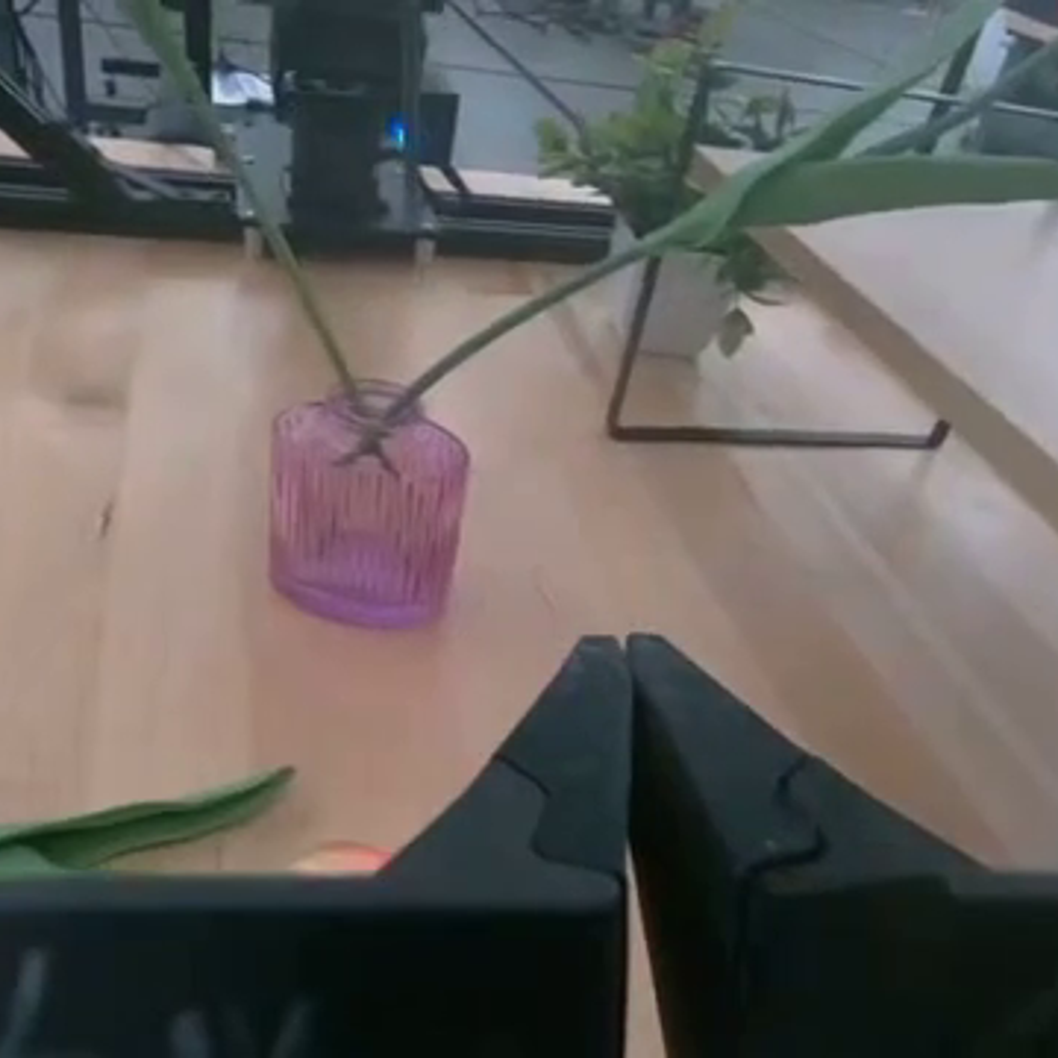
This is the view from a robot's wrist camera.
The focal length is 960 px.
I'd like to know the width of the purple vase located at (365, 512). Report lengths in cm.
6.6 cm
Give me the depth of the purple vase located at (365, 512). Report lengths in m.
0.318 m
